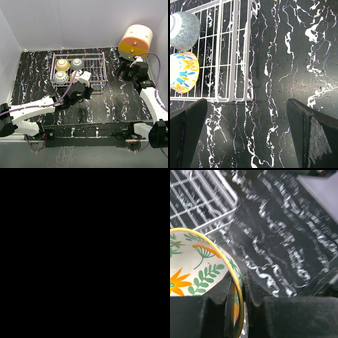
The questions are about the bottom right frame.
Can you see whether the surface at (249, 260) or the surface at (191, 244) is farther from the camera?
the surface at (249, 260)
Next: the surface at (302, 273) or the leaf-and-flower bowl at (184, 264), which is closer to the camera?
the leaf-and-flower bowl at (184, 264)
Please report the distance between the lens and the surface at (269, 216). Measure in metres.
0.453 m
Tell me the distance from the viewpoint to the surface at (326, 233). Measure in metres.
0.507 m
How far is the surface at (325, 255) from where the picture was taken in metres?
0.475 m
